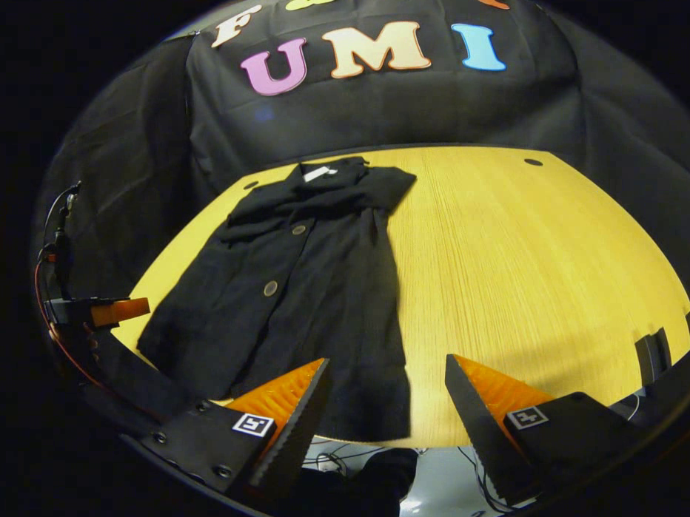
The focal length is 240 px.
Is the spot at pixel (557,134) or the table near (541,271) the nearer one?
Depth-wise, of the spot at pixel (557,134) and the table near (541,271), the nearer is the table near (541,271).
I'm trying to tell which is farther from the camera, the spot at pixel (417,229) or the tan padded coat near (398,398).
No tan padded coat in view, so I can't say.
